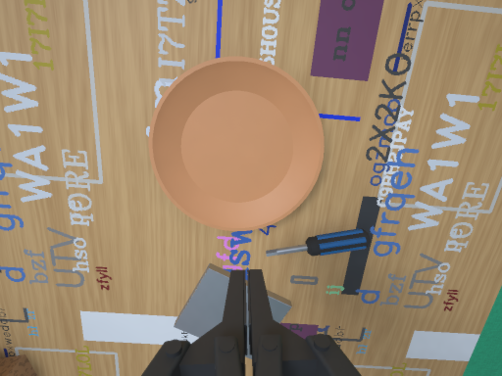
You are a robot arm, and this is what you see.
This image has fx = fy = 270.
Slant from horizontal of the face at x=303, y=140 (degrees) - 27 degrees
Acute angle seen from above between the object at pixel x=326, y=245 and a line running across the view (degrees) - 10 degrees
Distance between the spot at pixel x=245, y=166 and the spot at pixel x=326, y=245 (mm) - 98 mm
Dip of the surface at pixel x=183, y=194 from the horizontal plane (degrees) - 29 degrees
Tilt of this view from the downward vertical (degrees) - 17 degrees
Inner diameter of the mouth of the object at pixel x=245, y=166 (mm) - 132 mm
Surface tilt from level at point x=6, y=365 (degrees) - 90 degrees
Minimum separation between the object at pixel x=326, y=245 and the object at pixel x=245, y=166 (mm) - 26 mm
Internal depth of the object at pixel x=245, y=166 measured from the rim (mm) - 11 mm
